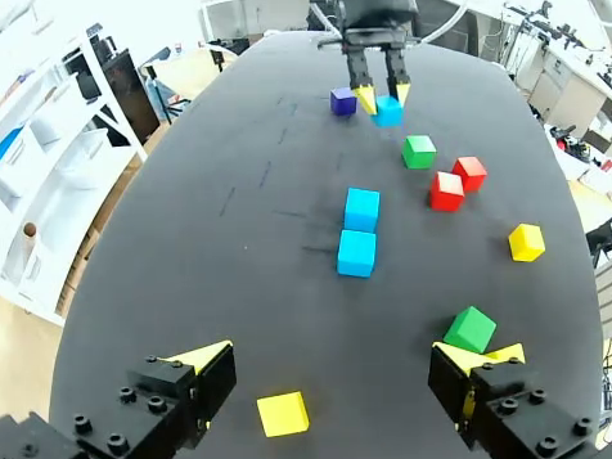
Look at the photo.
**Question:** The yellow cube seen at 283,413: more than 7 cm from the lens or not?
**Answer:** Yes.

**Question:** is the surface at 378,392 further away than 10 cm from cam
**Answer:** Yes.

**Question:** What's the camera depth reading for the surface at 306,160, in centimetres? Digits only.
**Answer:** 32.7

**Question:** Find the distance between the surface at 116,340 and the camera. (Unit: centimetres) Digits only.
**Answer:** 22.1

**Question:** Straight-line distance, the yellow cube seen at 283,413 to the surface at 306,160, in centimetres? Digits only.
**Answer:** 27.3

